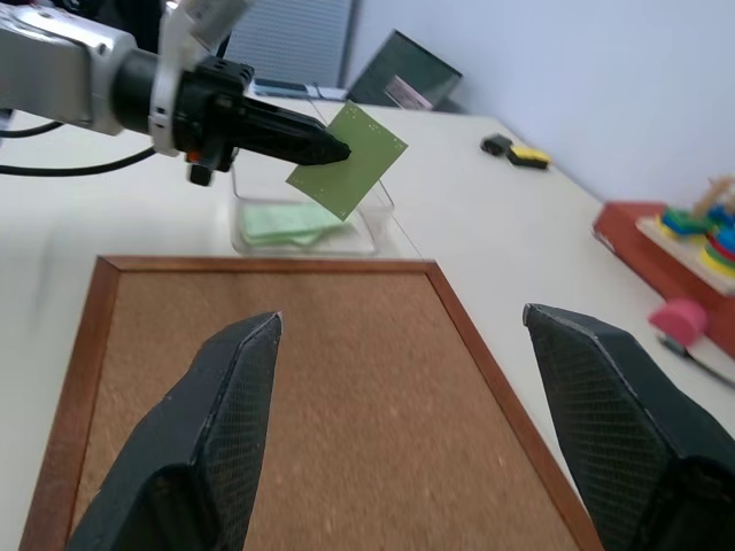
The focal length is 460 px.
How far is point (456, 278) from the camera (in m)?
0.475
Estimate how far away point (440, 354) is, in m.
0.352
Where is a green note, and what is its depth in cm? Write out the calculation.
Location: (338, 186)
Edge pixels: (316, 201), (378, 123)
Span in the image = √((378 − 316)² + (201 − 123)²) = 100 px
Physical span ≈ 7.5 cm
Distance = focal length × physical span / span in the image = 460 × 7.5 / 100 = 34.5 cm
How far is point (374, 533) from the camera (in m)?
0.236
